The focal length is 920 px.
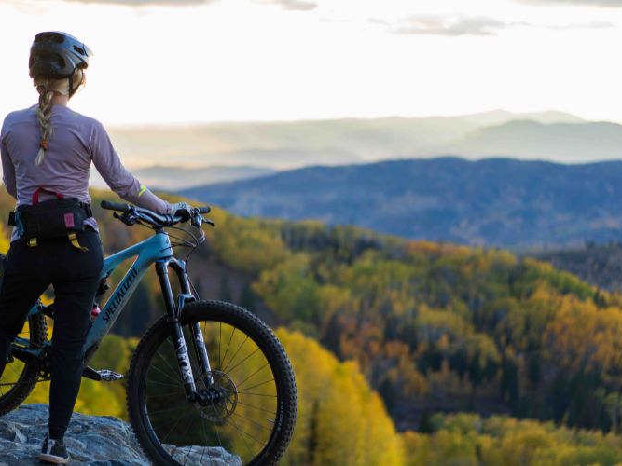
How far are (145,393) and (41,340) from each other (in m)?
0.93

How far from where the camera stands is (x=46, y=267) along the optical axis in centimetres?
603

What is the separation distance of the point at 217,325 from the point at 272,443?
2.98 feet

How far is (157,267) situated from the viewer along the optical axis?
646 centimetres

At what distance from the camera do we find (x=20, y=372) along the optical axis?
7.25 metres

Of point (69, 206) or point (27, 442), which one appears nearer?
point (69, 206)

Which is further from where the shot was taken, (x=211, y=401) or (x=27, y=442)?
(x=27, y=442)

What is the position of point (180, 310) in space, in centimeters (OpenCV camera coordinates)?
(-93, 55, 647)

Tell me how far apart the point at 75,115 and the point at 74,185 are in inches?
18.2

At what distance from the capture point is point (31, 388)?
7281 mm

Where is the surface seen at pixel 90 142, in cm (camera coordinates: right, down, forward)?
(-140, -58, 578)

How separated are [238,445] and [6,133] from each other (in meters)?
50.7

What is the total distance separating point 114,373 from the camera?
6724 mm

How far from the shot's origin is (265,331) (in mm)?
6129

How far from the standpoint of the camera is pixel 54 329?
20.4 feet

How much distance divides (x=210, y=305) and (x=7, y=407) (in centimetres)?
237

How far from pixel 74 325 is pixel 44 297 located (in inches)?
1534

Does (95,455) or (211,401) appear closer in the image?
(211,401)

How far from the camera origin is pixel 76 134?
5744 millimetres

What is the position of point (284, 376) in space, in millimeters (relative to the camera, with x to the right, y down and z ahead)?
(-177, 965, 6148)

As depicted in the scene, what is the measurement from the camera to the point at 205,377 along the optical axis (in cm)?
639
